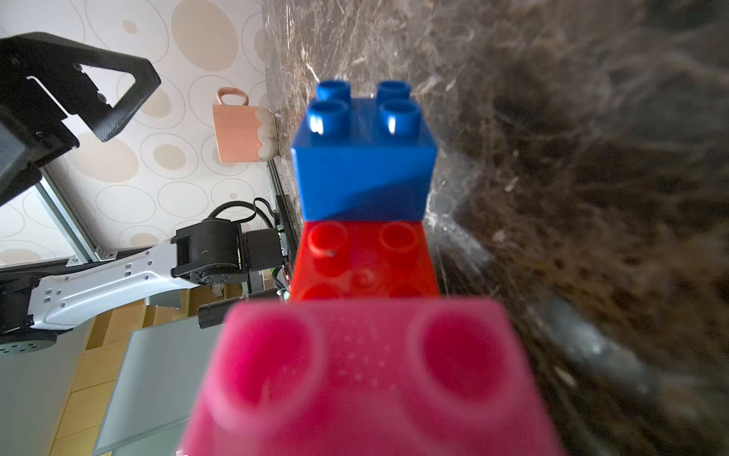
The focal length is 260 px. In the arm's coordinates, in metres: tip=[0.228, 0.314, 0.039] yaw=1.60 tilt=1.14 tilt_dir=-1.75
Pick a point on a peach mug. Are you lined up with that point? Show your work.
Peach mug: pixel (246, 138)
Where the gripper would land if lowered straight down: (432, 346)
Gap right in the picture ≈ -0.410 m
Gap up in the picture ≈ 0.092 m
Picture right, in the arm's axes = (cos(yaw), sin(yaw)) = (cos(1.60), sin(1.60)) = (-0.029, 1.000)
Picture up, in the arm's axes = (-sin(yaw), cos(yaw)) = (-1.000, -0.029)
Move = gap right · picture right + gap up · picture up = -0.410 · (-0.029, 1.000) + 0.092 · (-1.000, -0.029) = (-0.080, -0.413) m
Target = tip + move = (0.228, 0.314) + (-0.080, -0.413) = (0.148, -0.099) m
Length of the move = √((-0.080)² + (-0.413)²) = 0.421 m
Lined up (within 0.02 m)? 0.421 ≥ 0.02, so no
